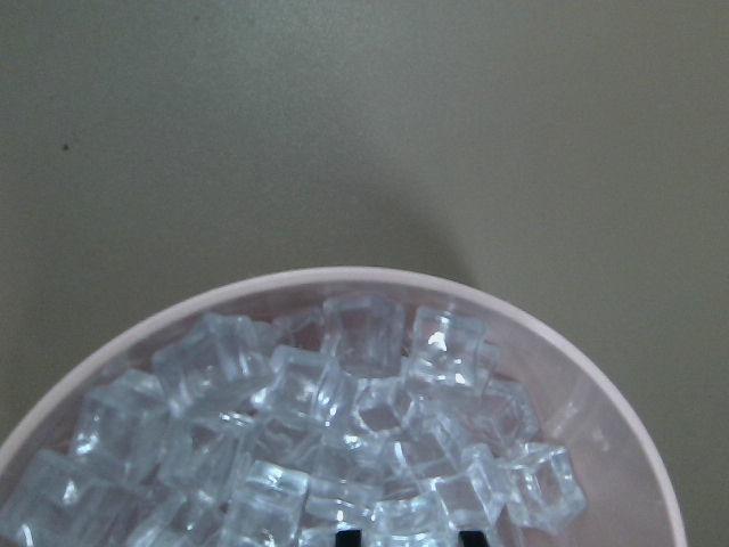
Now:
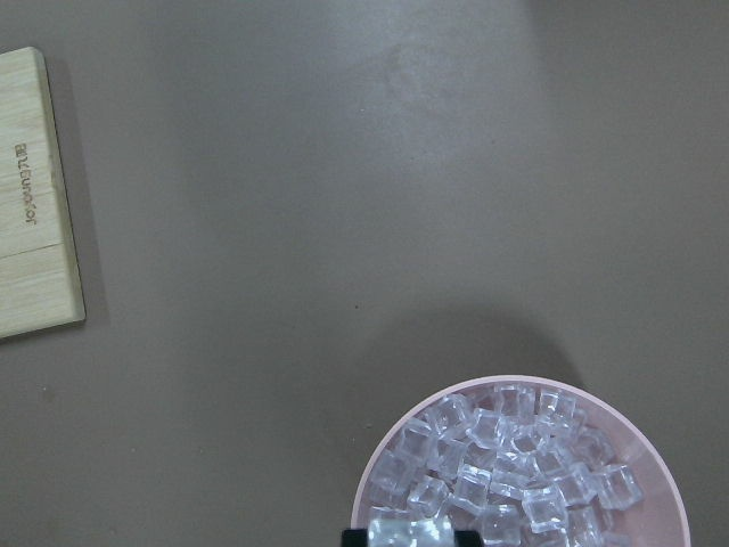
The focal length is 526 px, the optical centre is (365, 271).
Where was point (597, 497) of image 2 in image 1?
[506, 507]
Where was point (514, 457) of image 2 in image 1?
[357, 444]
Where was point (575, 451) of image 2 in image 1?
[473, 424]
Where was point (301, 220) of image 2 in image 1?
out of view
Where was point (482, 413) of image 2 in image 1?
[294, 356]
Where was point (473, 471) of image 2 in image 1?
[271, 477]
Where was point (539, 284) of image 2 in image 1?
[420, 126]
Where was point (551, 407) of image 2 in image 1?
[436, 342]
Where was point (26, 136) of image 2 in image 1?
out of view
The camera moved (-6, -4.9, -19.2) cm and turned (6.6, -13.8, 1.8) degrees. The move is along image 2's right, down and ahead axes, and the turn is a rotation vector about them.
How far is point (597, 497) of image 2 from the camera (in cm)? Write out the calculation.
Same point in image 1: (506, 507)
Lens distortion: small
Without the rotation = (506, 507) rotated by (-6.6, 13.8, -1.8) degrees = (680, 608)
Parallax in y = 608 - 497 = 111 px
Pixels from centre = 608 - 271 = 337 px
Depth = (focal length × move down - pixels from centre × move ahead) / parallax = (526 × (-4.9) - 337 × (-19.2)) / 111 = (-2577.4 - (-6470.4)) / 111 = 3893 / 111 = 35.1 cm
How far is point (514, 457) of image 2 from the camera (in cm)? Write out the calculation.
Same point in image 1: (357, 444)
Lens distortion: small
Without the rotation = (357, 444) rotated by (-6.6, 13.8, -1.8) degrees = (496, 518)
Parallax in y = 518 - 457 = 61 px
Pixels from centre = 518 - 271 = 247 px
Depth = (focal length × move down - pixels from centre × move ahead) / parallax = (526 × (-4.9) - 247 × (-19.2)) / 61 = (-2577.4 - (-4742.4)) / 61 = 2165 / 61 = 35.5 cm
